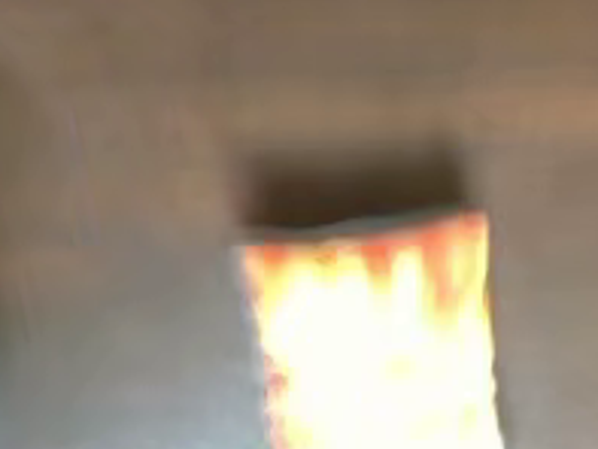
Checking pixel (101, 359) against pixel (253, 259), the farther from the camera turns out to be pixel (101, 359).
The distance between the lens and pixel (338, 362) is 0.193 metres.
Measured in 3D, the distance from pixel (107, 222) to pixel (177, 335) is 0.029 metres.
Measured in 3D, the distance from pixel (429, 313) to pixel (338, 362) is 0.020 metres.
